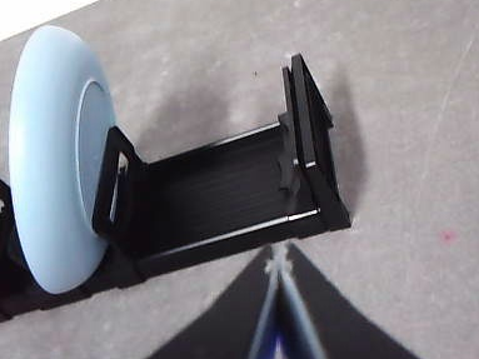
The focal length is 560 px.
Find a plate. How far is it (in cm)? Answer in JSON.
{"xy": [63, 113], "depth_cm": 35.8}
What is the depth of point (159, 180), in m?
0.520
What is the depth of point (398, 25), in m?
0.542
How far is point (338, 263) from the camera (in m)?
0.404
